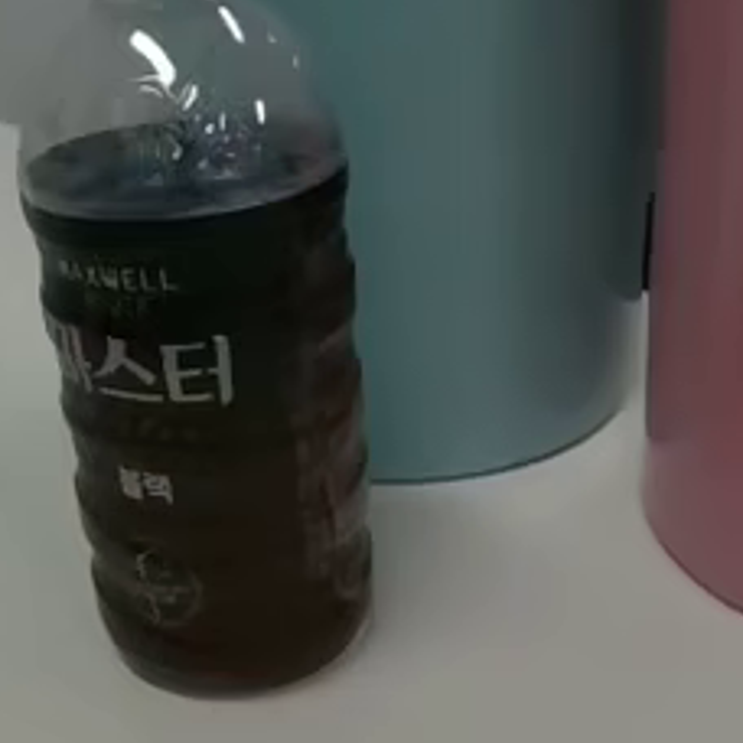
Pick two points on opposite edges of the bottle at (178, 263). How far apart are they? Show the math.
True size ≈ 6.4 cm
Edge pixels: (40, 290), (348, 232)
Size in pixels = √((348 - 40)² + (290 - 232)²) = 313 px
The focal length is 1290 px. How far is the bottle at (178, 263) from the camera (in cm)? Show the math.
Distance = focal length × true size / size in pixels = 1290 × 6.4 / 313 = 26.4 cm
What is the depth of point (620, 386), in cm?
40.0
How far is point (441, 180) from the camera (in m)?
0.327
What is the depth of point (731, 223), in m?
0.274
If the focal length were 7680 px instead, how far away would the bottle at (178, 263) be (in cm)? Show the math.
Distance = focal length × true size / size in pixels = 7680 × 6.4 / 313 = 157.0 cm
